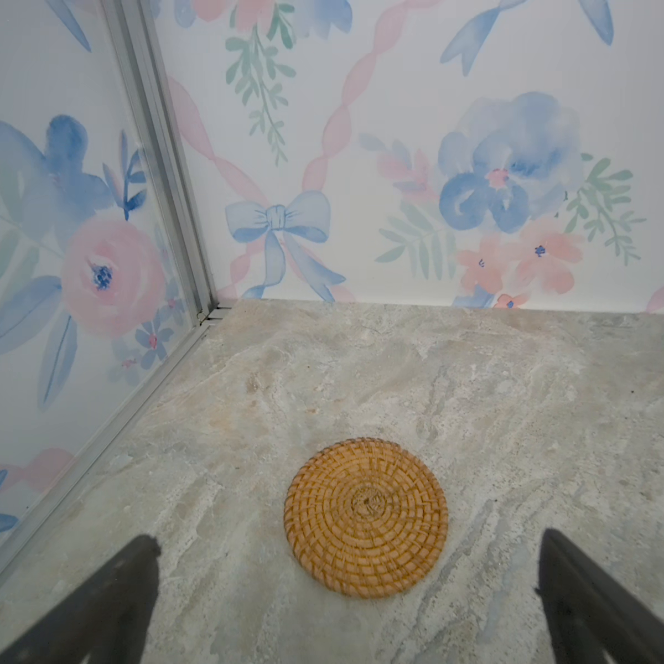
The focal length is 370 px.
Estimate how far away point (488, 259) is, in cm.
45.6
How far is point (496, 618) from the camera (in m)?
0.194
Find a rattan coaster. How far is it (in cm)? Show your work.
Position in the image: (366, 517)
Endpoints: (308, 460), (423, 575)
Size in the image = sqrt((423 - 308)**2 + (575 - 460)**2) = 163 px
Physical size ~ 10.2 cm
Distance = focal length * physical size / size in the image = 370 * 10.2 / 163 = 23.2 cm
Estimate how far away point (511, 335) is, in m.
0.399
